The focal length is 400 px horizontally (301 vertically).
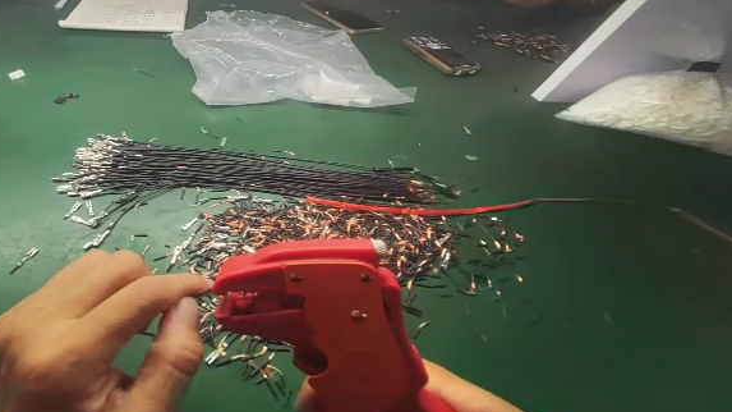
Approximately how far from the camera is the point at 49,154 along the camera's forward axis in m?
0.305

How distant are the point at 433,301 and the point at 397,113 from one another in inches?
10.83

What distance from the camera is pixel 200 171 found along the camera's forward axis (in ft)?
1.104

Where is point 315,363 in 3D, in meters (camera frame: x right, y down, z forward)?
(-0.023, 0.078, 0.190)

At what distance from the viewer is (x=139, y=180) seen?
1.047 feet

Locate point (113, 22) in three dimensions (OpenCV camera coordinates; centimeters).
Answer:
(-35.2, -34.2, 45.9)

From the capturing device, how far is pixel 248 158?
0.366 metres

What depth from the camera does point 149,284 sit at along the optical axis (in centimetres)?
16.1

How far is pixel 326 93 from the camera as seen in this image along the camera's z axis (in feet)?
1.501

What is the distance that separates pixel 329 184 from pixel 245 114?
14.8cm

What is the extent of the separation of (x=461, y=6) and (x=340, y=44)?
1.350ft

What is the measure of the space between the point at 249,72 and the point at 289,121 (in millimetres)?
96

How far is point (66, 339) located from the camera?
0.140 metres

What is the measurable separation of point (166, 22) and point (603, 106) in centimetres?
58.7

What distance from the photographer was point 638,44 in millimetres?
540

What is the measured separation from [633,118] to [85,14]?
74.2 cm

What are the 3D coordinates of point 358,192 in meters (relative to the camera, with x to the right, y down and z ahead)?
(-0.006, -0.015, 0.385)

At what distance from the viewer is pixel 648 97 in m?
0.553
